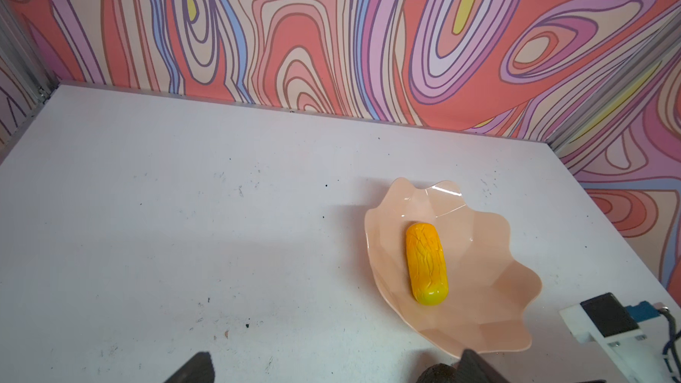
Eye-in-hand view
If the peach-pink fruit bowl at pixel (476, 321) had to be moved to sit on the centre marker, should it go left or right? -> Left.
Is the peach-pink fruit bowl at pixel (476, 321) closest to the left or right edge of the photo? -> Right.
